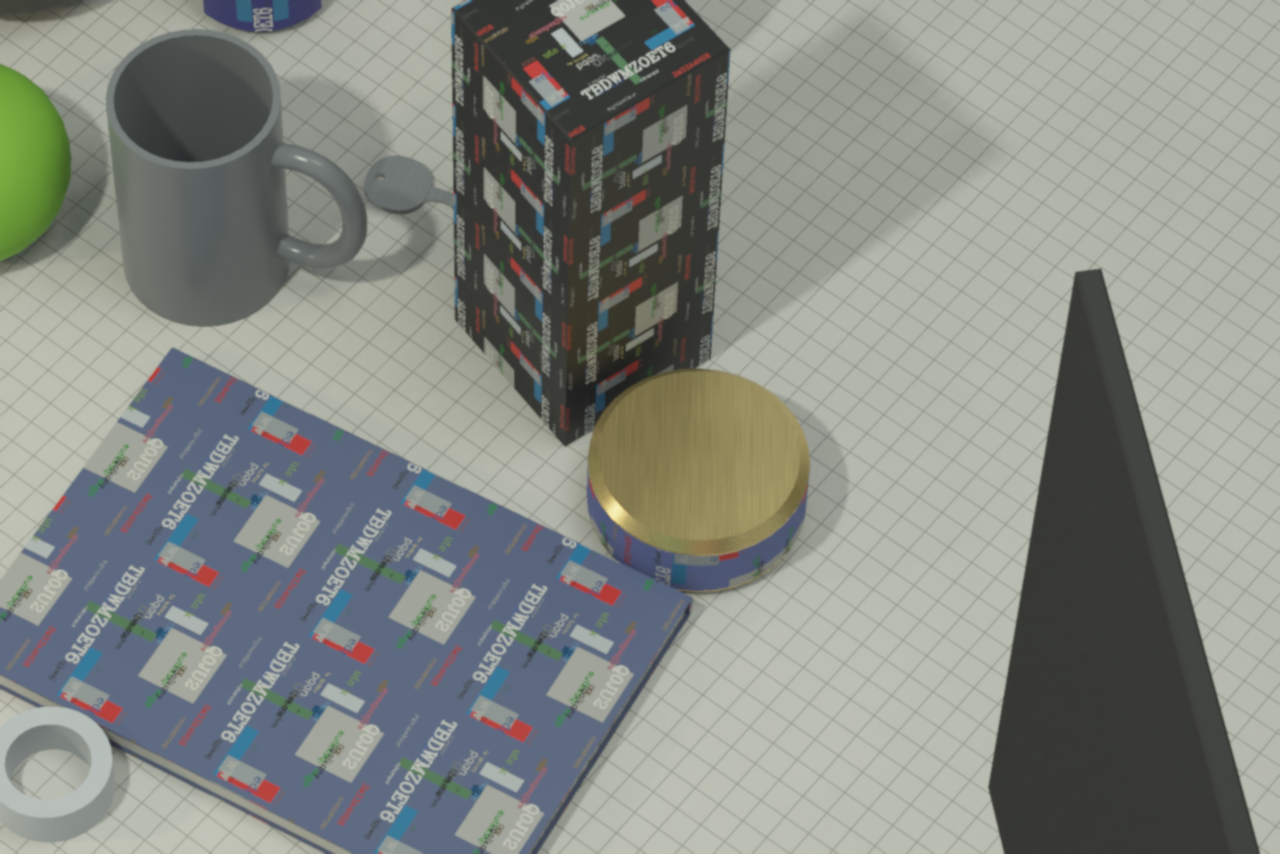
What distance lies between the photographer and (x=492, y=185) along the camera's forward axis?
186.0 centimetres

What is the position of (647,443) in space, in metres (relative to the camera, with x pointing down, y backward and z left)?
(0.006, -1.899, -0.003)

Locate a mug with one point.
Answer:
[217,209]

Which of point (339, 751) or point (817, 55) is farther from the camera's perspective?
point (817, 55)

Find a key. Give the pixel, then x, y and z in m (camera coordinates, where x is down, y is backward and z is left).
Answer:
(402, 186), at (-0.097, -2.003, 0.096)

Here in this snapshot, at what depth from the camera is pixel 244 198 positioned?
1.91 metres

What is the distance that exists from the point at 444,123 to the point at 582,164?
24.5 centimetres

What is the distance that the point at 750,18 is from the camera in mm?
2058

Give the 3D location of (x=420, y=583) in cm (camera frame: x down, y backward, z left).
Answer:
(5.9, -188.9, 8.3)

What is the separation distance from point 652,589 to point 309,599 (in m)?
0.13

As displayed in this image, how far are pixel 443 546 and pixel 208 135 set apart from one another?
199 mm

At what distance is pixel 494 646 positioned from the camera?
6.151ft

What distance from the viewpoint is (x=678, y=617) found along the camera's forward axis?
6.180ft

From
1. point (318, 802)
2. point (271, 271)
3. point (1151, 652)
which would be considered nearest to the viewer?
point (1151, 652)

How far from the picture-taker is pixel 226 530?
1900 mm

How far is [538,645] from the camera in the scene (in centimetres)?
187.5

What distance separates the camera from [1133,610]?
1440 mm

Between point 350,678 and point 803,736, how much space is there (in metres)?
0.17

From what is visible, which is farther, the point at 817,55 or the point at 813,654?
the point at 817,55
